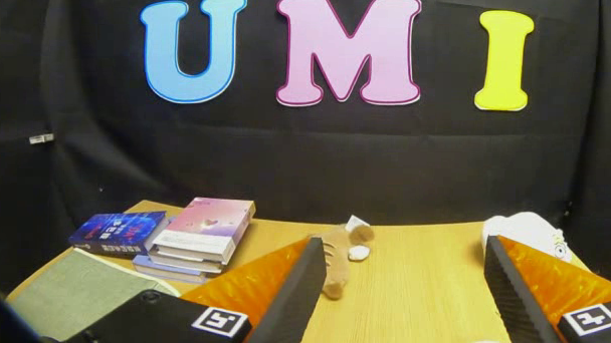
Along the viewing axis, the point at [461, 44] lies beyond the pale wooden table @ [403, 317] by 0.215 m.
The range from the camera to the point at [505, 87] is 0.725 m.
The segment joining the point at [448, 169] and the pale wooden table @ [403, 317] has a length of 0.504 m.
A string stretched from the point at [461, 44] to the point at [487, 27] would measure 0.095 m.
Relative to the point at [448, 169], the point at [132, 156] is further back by 0.208 m.
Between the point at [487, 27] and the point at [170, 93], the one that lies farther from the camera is the point at [170, 93].
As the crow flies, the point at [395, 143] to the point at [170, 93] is 0.649 m.
